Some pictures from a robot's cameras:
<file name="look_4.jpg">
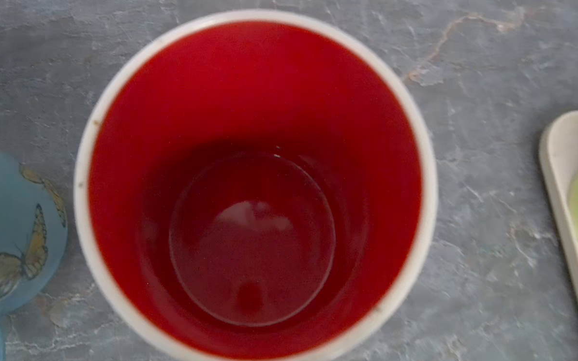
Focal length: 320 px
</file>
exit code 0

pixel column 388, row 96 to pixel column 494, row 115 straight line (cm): 23
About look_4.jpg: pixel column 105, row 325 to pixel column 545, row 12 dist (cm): 42
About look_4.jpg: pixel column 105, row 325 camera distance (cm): 18
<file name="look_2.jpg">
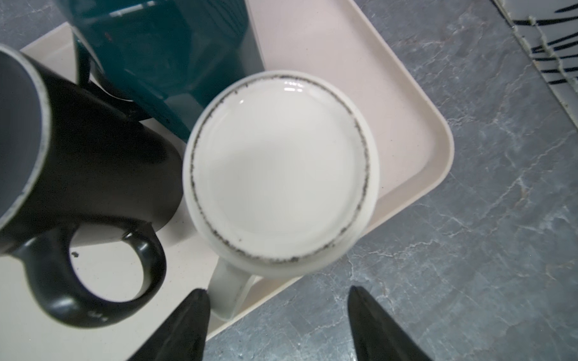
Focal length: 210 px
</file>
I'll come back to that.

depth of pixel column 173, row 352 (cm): 6
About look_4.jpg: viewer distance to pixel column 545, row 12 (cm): 32
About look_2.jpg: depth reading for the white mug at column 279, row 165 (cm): 8
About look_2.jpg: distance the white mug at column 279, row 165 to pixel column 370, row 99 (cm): 12
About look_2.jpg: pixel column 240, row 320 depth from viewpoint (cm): 15
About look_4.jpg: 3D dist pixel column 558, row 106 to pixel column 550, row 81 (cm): 2
